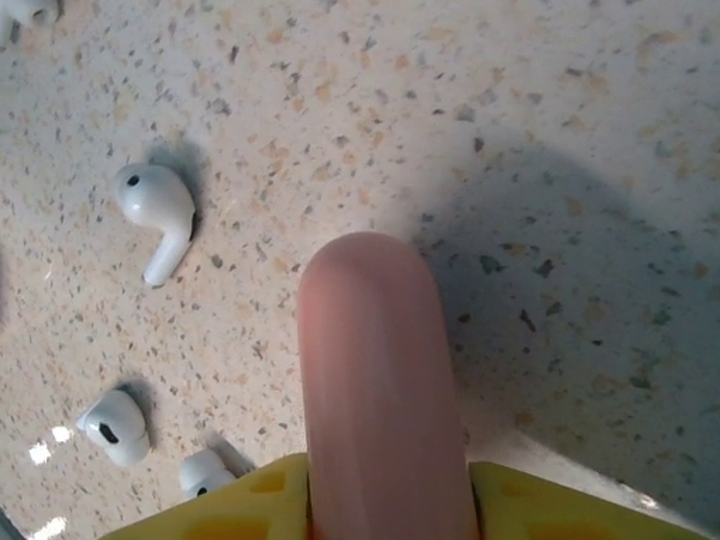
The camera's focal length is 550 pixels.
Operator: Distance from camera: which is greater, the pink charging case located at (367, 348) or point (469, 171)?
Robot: point (469, 171)
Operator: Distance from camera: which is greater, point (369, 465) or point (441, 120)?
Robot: point (441, 120)
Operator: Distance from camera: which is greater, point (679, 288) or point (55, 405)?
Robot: point (55, 405)
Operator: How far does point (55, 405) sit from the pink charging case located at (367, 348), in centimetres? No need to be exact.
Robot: 18 cm
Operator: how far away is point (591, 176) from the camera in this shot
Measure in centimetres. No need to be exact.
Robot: 9 cm
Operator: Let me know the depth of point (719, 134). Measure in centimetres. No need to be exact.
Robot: 8 cm
